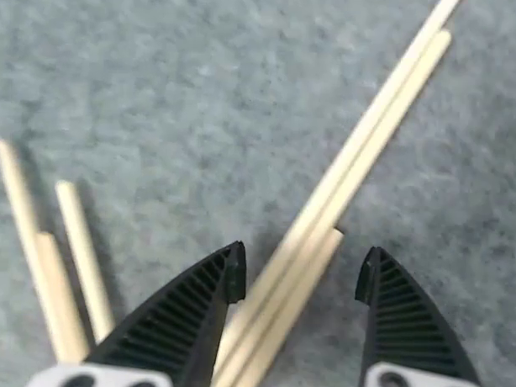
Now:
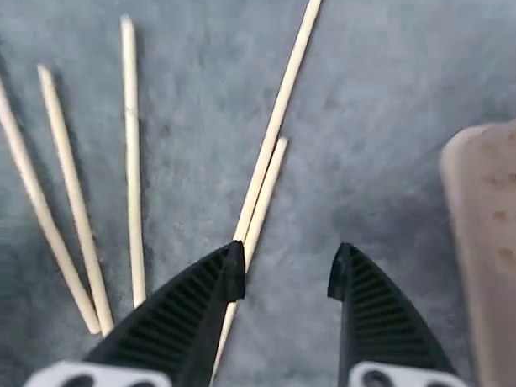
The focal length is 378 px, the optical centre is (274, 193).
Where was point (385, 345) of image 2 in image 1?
on the gripper
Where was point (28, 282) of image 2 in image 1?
out of view
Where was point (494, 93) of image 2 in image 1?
out of view
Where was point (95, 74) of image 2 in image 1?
hidden
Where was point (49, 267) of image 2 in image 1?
out of view
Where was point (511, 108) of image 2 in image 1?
out of view
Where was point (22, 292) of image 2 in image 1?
out of view
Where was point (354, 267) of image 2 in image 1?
on the gripper
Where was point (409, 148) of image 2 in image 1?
out of view
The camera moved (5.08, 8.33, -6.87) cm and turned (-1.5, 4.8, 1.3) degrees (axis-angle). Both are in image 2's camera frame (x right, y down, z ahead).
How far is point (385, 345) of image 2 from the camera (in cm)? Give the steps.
In image 1: it moves with the camera, so can't triangulate
Depth by eye ≈ 8.6 cm
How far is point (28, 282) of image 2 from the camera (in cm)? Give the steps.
In image 1: out of view, so can't triangulate
Depth by eye ≈ 18.3 cm
